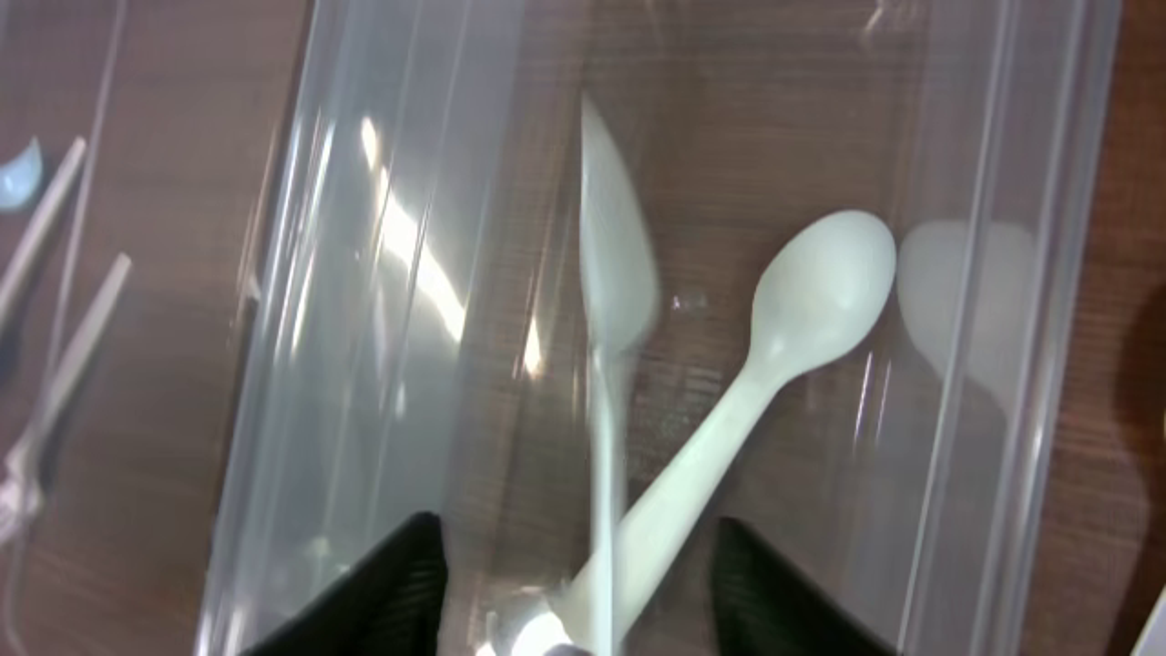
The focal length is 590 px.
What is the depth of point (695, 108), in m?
0.203
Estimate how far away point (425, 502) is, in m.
0.220
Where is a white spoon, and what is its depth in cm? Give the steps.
Position in the image: (824, 288)
Opposite edges: (618, 547), (881, 221)
Size in the image = √((881 - 618)² + (547 - 221)²) = 419 px
True size ≈ 12.7 cm
Distance = focal length · true size / size in the image = 590 · 12.7 / 419 = 17.9 cm
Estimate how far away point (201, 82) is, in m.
0.283
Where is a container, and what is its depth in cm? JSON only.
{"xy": [908, 110], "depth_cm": 18.1}
